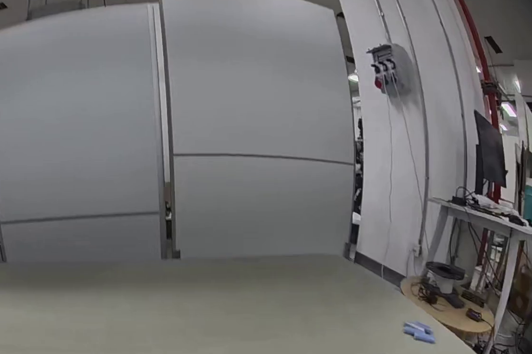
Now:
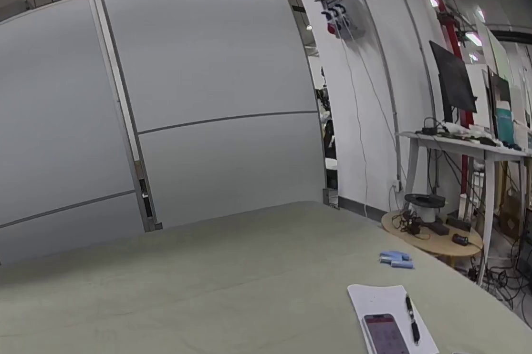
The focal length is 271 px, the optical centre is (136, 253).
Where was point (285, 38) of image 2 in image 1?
[332, 85]
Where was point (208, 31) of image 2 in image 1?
[260, 65]
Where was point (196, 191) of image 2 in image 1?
[221, 225]
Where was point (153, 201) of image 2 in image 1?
[176, 227]
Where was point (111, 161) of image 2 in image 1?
[141, 179]
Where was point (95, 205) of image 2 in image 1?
[115, 220]
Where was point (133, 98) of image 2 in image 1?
[174, 119]
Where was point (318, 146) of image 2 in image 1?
[349, 199]
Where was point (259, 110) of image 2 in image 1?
[298, 154]
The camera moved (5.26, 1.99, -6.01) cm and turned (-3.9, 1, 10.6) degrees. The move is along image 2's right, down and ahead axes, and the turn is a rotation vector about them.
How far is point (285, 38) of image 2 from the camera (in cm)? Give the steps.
Same point in image 1: (332, 85)
Lens distortion: too large to triangulate
Depth ≈ 115.7 cm
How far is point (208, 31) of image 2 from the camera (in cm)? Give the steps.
Same point in image 1: (260, 65)
Lens distortion: too large to triangulate
Depth ≈ 115.8 cm
